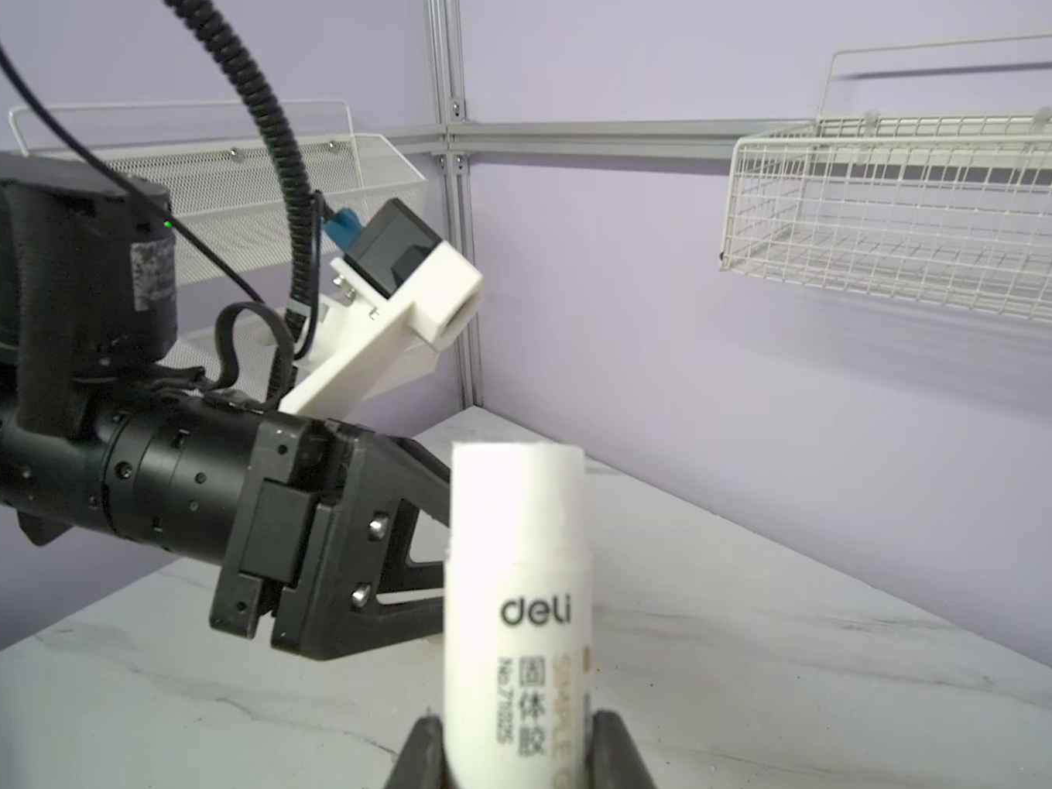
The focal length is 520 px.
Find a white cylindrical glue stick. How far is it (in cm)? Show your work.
Position in the image: (519, 568)
Opposite edges: (444, 682), (585, 682)
Apparent size = 585 - 444 = 141 px
Physical size ≈ 2.1 cm
Depth = focal length * physical size / apparent size = 520 * 2.1 / 141 = 7.7 cm
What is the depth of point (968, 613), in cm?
51.0
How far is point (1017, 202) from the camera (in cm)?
37.8
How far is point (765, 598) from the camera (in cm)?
53.8
